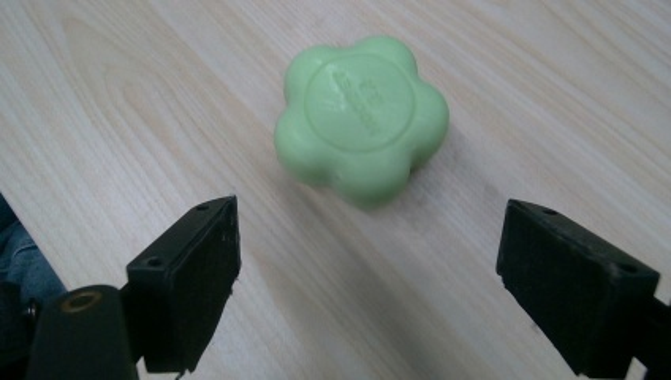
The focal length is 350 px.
How far away does the green flower-shaped soap bar at (x=361, y=124) sit from the point where this was shot?
A) 0.062 m
B) 0.118 m
Answer: B
Let's figure out how wide the green flower-shaped soap bar at (x=361, y=124) is.
A) 0.006 m
B) 0.013 m
C) 0.028 m
D) 0.060 m
Answer: D
